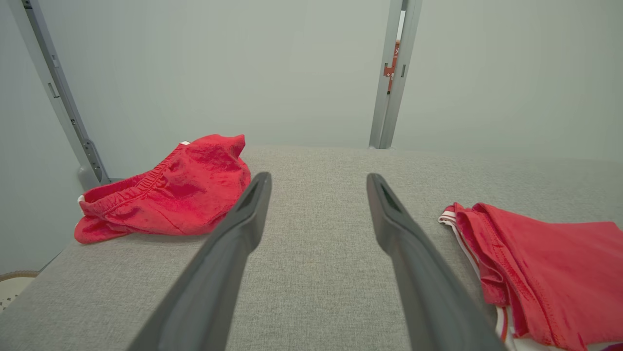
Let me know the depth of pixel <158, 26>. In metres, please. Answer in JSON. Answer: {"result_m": 0.627}
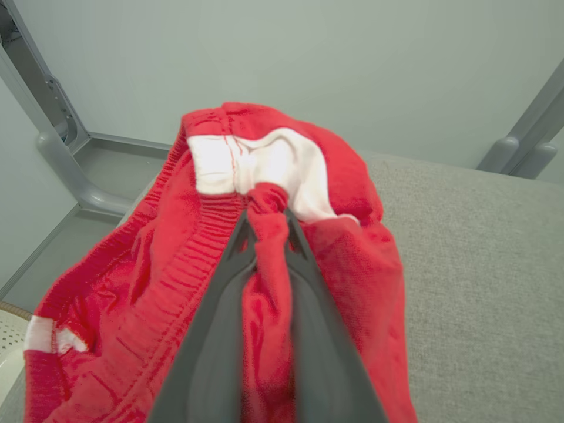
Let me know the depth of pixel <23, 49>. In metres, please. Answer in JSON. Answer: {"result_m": 0.521}
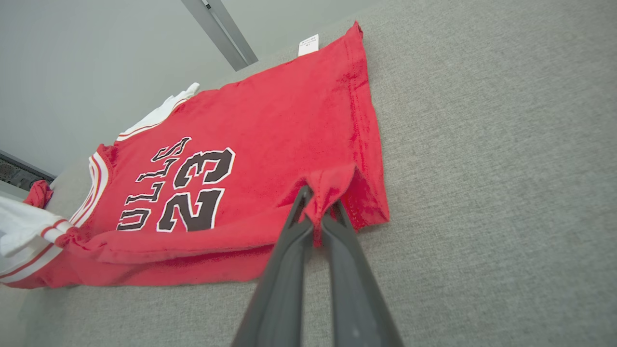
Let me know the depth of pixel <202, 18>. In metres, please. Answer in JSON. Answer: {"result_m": 0.570}
